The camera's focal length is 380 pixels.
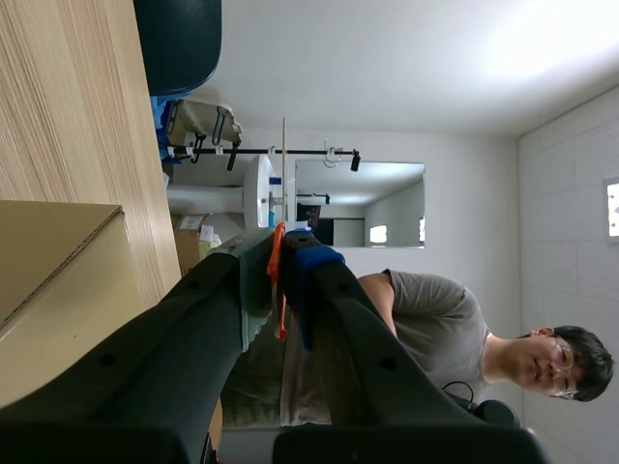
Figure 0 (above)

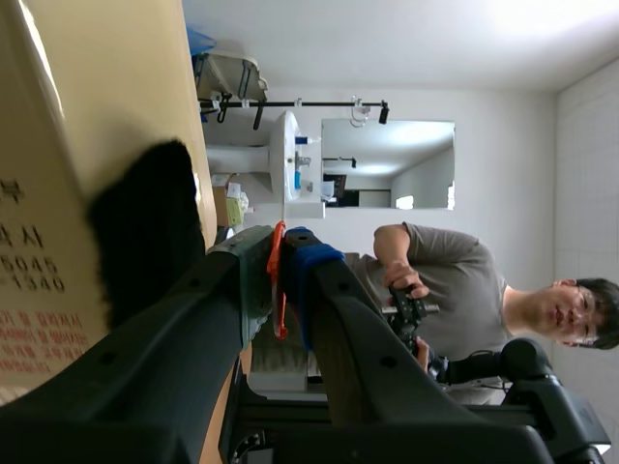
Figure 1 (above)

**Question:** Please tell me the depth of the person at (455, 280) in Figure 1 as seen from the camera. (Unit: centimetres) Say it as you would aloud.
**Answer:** Ninety-nine centimetres

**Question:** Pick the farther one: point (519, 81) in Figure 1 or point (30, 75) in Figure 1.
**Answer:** Point (519, 81) in Figure 1

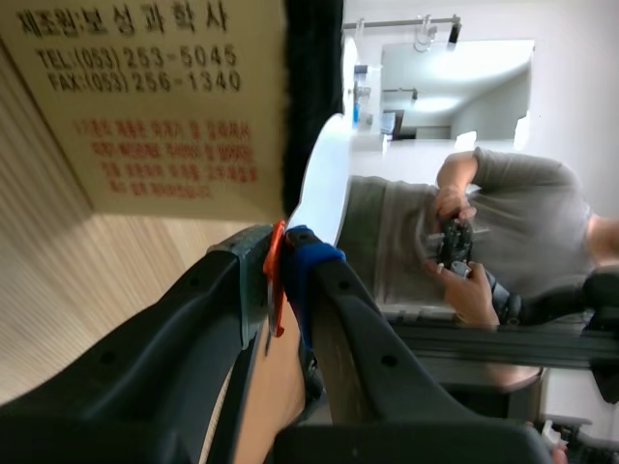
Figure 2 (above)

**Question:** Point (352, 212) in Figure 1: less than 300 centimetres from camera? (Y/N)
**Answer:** Y

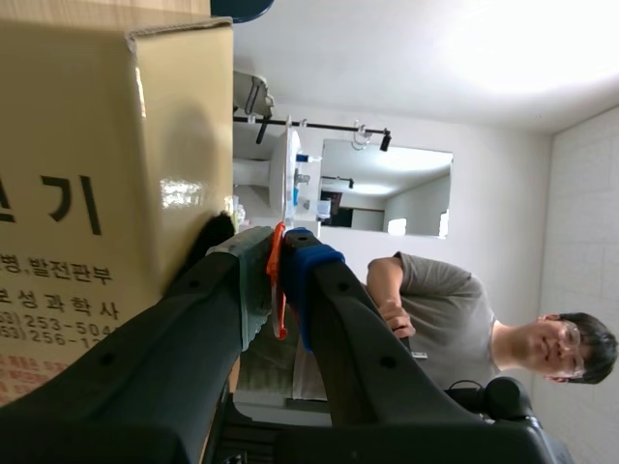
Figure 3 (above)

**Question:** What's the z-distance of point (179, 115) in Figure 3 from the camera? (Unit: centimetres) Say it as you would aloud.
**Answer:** Thirteen centimetres

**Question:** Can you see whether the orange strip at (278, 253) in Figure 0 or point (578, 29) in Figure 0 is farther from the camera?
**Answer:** Point (578, 29) in Figure 0

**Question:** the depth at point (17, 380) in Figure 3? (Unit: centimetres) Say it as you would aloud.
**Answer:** Sixteen centimetres

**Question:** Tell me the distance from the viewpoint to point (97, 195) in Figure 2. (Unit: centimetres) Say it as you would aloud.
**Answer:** Seventeen centimetres

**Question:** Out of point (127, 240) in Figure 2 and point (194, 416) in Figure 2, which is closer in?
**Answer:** Point (194, 416) in Figure 2

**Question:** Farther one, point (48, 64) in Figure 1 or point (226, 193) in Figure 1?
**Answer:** Point (226, 193) in Figure 1

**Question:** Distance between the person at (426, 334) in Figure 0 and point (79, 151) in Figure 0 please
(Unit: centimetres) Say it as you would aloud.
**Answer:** Eighty-three centimetres

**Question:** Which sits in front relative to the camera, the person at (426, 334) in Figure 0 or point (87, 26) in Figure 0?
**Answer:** Point (87, 26) in Figure 0

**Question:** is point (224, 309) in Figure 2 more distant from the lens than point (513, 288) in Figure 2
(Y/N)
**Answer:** N

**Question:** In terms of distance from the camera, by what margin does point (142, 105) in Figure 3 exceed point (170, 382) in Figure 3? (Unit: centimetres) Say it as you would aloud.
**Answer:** Four centimetres

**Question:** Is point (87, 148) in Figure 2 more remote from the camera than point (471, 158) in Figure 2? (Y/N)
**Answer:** N

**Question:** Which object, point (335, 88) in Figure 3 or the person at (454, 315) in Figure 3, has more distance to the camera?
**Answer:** Point (335, 88) in Figure 3

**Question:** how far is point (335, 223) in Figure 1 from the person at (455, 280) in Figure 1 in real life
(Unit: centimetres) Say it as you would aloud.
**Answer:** One hundred fifty-two centimetres

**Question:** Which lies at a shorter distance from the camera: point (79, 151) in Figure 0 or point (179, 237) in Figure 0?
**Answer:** Point (79, 151) in Figure 0

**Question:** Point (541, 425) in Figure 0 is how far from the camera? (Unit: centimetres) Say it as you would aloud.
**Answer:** Two hundred twenty-six centimetres

